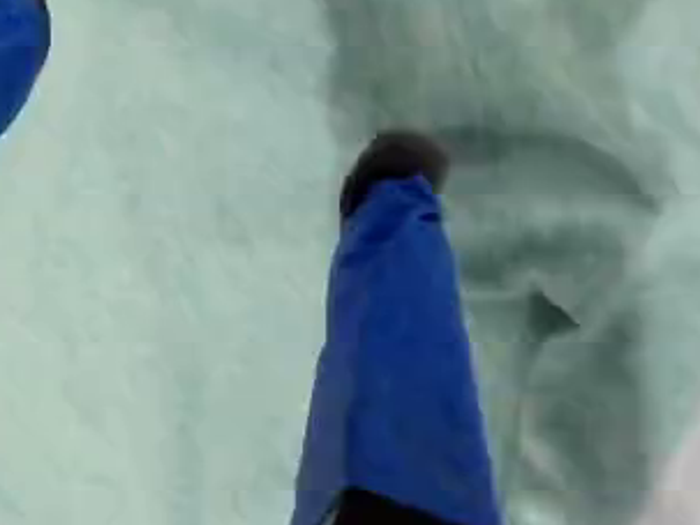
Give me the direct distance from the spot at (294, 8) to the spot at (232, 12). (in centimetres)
It comes to 2 centimetres.
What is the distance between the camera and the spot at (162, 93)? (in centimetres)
About 32 centimetres from the camera.
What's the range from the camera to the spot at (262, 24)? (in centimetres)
Maybe 30 centimetres.
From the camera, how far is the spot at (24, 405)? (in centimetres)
It's roughly 39 centimetres from the lens.
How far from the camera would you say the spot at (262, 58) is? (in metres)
The camera is 0.30 metres from the spot at (262, 58).
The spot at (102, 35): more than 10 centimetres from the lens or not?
yes
